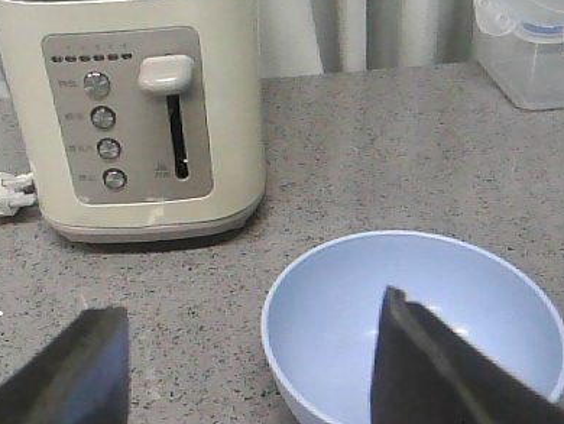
1. Find the depth of the surface at <505, 75>.
607 mm
2. If I drew a straight line from the surface at <437, 3> to the surface at <505, 75>, how long would it be?
109 mm
3. how far between the surface at <308, 34> and the surface at <502, 0>
168 mm
4. farther from camera: the surface at <437, 3> than the surface at <54, 265>? Write 1 for yes and 0 for no.
1
5. How much more remote from the camera is the surface at <502, 0> than the surface at <103, 170>?
184 mm
6. What depth does the camera see the surface at <171, 129> at?
400 mm
7. Depth estimate for the surface at <308, 34>, please.
650 mm
8. Compute the norm of the vector from the surface at <54, 265> to the surface at <171, 129>.
127 mm
